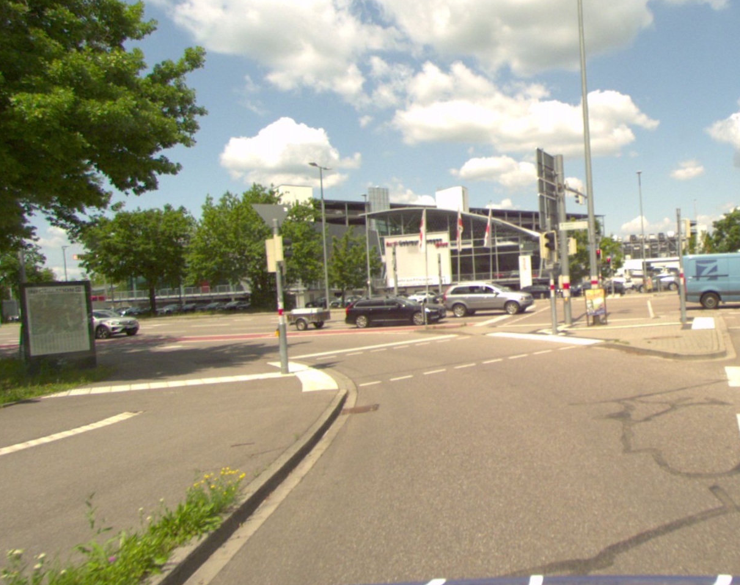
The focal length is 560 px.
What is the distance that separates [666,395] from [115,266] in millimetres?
62511

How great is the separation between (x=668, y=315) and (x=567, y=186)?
23.2 ft

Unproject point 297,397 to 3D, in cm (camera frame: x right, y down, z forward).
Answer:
(-108, 187, 1066)

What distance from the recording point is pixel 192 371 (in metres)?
16.7

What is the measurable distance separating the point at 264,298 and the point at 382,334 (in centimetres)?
3733

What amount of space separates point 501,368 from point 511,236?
56.9m

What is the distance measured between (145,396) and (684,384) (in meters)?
9.73

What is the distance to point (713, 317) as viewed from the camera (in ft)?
56.5

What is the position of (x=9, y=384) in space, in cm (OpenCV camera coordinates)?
(-777, 214, 1589)

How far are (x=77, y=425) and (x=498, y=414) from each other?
239 inches

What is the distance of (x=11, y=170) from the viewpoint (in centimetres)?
1358

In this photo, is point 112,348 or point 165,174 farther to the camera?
point 112,348

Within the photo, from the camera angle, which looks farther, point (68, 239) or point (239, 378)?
point (68, 239)

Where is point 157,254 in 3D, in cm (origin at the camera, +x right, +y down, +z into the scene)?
(-2054, -392, 6808)

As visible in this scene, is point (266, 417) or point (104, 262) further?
point (104, 262)

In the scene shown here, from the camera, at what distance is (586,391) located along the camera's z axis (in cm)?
787

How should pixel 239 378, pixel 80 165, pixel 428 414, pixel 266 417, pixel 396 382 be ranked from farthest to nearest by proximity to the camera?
1. pixel 80 165
2. pixel 239 378
3. pixel 396 382
4. pixel 266 417
5. pixel 428 414

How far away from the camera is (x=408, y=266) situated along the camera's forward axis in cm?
7238

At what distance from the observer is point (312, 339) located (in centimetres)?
2500

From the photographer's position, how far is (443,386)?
10176 millimetres

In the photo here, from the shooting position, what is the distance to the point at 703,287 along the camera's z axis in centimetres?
1982

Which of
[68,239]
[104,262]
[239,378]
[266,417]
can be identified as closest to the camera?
[266,417]

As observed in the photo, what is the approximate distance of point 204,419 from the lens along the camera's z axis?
354 inches
